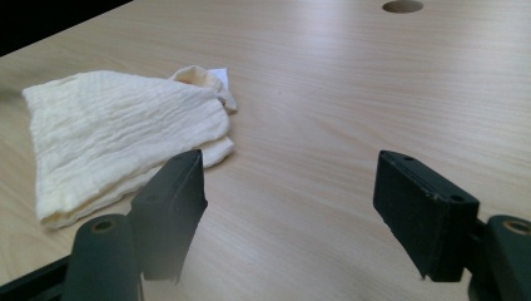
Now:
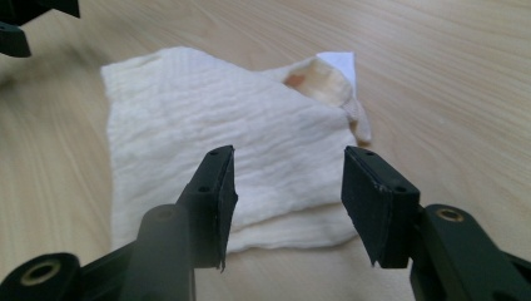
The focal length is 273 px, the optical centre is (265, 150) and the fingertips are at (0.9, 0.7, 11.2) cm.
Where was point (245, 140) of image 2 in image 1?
[146, 115]
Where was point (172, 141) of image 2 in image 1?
[89, 123]
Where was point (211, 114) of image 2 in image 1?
[119, 102]
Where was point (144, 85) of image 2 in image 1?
[63, 96]
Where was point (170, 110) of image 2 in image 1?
[87, 104]
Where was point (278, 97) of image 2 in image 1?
[168, 86]
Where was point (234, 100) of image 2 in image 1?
[137, 92]
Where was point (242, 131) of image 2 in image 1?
[143, 109]
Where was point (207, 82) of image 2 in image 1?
[115, 85]
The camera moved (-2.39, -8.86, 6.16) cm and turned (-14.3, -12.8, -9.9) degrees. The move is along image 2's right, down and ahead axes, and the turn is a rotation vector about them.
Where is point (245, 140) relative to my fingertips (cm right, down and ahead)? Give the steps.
Match in image 1: (146, 115)
Lens distortion: small
With the camera's turn undone = (146, 115) rotated by (14.3, 12.8, 9.9) degrees = (221, 32)
Parallax in y = 32 - 140 = -108 px
Pixels from centre = 32 - 150 = -118 px
Depth = (focal length × move down - pixels from centre × move ahead) / parallax = (273 × (-8.86) - (-118) × 6.16) / (-108) = (-2418.78 - (-726.88)) / (-108) = -1691.9 / (-108) = 15.7 cm
Right of the camera = (x - centre x) × depth / focal length = (245 - 265) × 15.7 / 273 = -1.2 cm
Down from the camera = (y - centre y) × depth / focal length = (140 - 150) × 15.7 / 273 = -0.6 cm
From the fingertips = (right, down, depth) - fingertips = (-1.2, -0.6, 15.7) - (0.9, 0.7, 11.2) = (-2.1, -1.3, 4.5) cm
Is that point where the fingertips would close? no
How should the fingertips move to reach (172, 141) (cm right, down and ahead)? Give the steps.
Match in image 1: (89, 123)
Lens distortion: small
With the camera's turn undone = (89, 123) rotated by (14.3, 12.8, 9.9) degrees = (169, 34)
Parallax in y = 34 - 141 = -107 px
Pixels from centre = 34 - 150 = -116 px
Depth = (focal length × move down - pixels from centre × move ahead) / parallax = (273 × (-8.86) - (-116) × 6.16) / (-107) = (-2418.78 - (-714.56)) / (-107) = -1704.22 / (-107) = 15.9 cm
Right of the camera = (x - centre x) × depth / focal length = (172 - 265) × 15.9 / 273 = -5.4 cm
Down from the camera = (y - centre y) × depth / focal length = (141 - 150) × 15.9 / 273 = -0.5 cm
From the fingertips = (right, down, depth) - fingertips = (-5.4, -0.5, 15.9) - (0.9, 0.7, 11.2) = (-6.3, -1.2, 4.7) cm
Is that point where the fingertips would close? no
